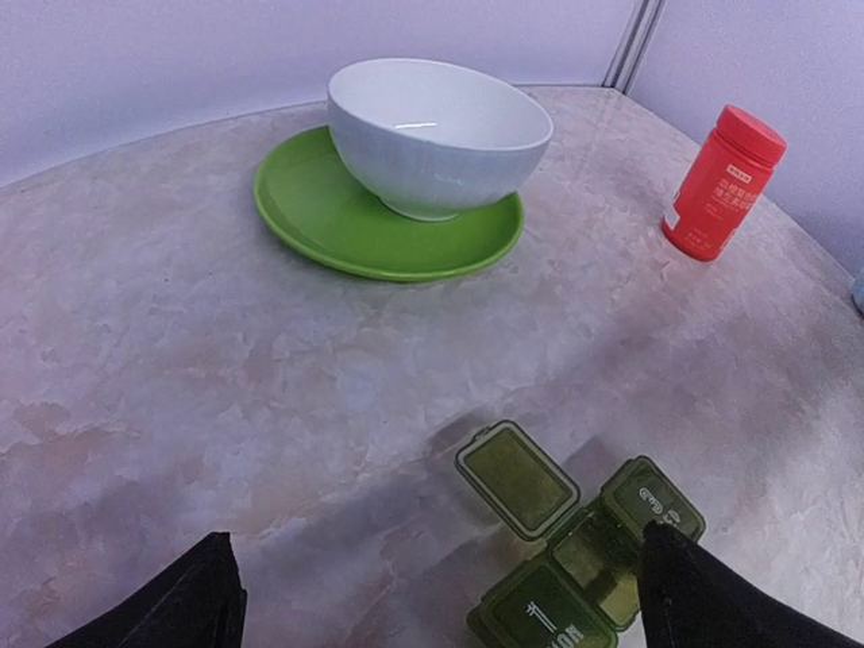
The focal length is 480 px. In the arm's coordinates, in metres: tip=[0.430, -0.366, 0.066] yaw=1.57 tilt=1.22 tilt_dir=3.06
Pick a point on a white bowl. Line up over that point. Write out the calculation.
White bowl: at (439, 162)
Where the gripper would land: (403, 603)
Gap right in the image ≈ 0.002 m
Gap up in the image ≈ 0.159 m
Image right, in the arm's axes = (cos(yaw), sin(yaw)) = (cos(1.57), sin(1.57)) = (0.001, 1.000)
Image up, in the arm's axes = (-sin(yaw), cos(yaw)) = (-1.000, 0.001)
Move = gap right × image right + gap up × image up = 0.002 × (0.001, 1.000) + 0.159 × (-1.000, 0.001) = (-0.159, 0.002) m
Goal = tip + move = (0.430, -0.366) + (-0.159, 0.002) = (0.271, -0.364) m
Length of the move = √((-0.159)² + 0.002²) = 0.159 m
Lined up before moving (within 0.02 m)? 0.159 ≥ 0.02, so no
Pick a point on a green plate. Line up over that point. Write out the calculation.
Green plate: at (311, 201)
Where the gripper would land: (403, 603)
Gap right in the image ≈ -0.057 m
Gap up in the image ≈ 0.191 m
Image right, in the arm's axes = (cos(yaw), sin(yaw)) = (cos(1.57), sin(1.57)) = (0.001, 1.000)
Image up, in the arm's axes = (-sin(yaw), cos(yaw)) = (-1.000, 0.001)
Move = gap right × image right + gap up × image up = -0.057 × (0.001, 1.000) + 0.191 × (-1.000, 0.001) = (-0.191, -0.057) m
Goal = tip + move = (0.430, -0.366) + (-0.191, -0.057) = (0.239, -0.423) m
Length of the move = √((-0.191)² + (-0.057)²) = 0.199 m
Lined up before moving (within 0.02 m)? 0.199 ≥ 0.02, so no
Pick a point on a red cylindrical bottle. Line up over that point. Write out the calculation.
Red cylindrical bottle: at (739, 155)
Where the gripper would land: (403, 603)
Gap right in the image ≈ 0.196 m
Gap up in the image ≈ 0.221 m
Image right, in the arm's axes = (cos(yaw), sin(yaw)) = (cos(1.57), sin(1.57)) = (0.001, 1.000)
Image up, in the arm's axes = (-sin(yaw), cos(yaw)) = (-1.000, 0.001)
Move = gap right × image right + gap up × image up = 0.196 × (0.001, 1.000) + 0.221 × (-1.000, 0.001) = (-0.221, 0.196) m
Goal = tip + move = (0.430, -0.366) + (-0.221, 0.196) = (0.209, -0.170) m
Length of the move = √((-0.221)² + 0.196²) = 0.295 m
Lined up before moving (within 0.02 m)? 0.295 ≥ 0.02, so no
